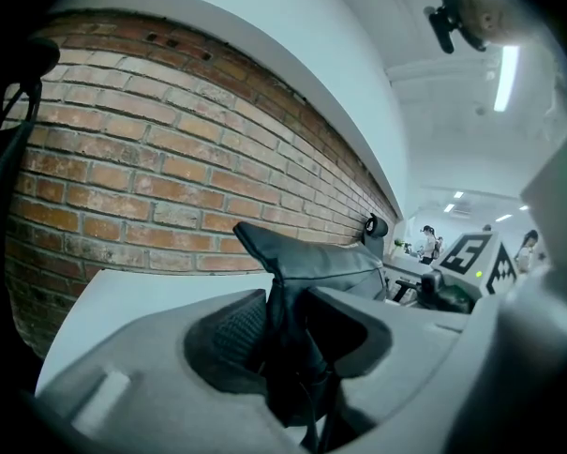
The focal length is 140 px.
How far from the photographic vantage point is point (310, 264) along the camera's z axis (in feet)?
0.382

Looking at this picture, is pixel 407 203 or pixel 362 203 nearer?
pixel 362 203

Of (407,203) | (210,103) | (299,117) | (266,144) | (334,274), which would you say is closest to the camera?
(334,274)

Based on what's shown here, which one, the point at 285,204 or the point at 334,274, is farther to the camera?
the point at 285,204

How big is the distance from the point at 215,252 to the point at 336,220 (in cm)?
63.3

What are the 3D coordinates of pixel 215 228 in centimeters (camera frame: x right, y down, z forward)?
(-18.9, 0.5, 37.1)

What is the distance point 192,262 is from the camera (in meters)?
0.345

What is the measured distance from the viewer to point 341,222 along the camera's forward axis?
2.614 ft

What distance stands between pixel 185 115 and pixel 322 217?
0.645 m

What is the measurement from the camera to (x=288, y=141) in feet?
1.511

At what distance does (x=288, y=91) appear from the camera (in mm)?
407

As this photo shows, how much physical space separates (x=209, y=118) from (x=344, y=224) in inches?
32.65

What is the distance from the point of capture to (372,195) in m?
1.087

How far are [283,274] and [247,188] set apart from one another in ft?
1.175

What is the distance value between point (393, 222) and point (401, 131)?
4.767ft

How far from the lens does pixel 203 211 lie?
343mm

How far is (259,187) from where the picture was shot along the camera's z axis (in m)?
0.431

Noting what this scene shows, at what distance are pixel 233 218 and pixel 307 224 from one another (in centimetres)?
32.6

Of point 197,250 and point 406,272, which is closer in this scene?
point 197,250

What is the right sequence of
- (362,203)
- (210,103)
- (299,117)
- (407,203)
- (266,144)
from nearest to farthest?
(210,103)
(266,144)
(299,117)
(362,203)
(407,203)

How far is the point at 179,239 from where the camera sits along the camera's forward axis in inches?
12.41

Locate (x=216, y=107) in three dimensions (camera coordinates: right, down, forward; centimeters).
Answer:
(-18.7, -32.4, 29.3)

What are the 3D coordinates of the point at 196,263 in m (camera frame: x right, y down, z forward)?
(-0.240, 0.101, 0.352)
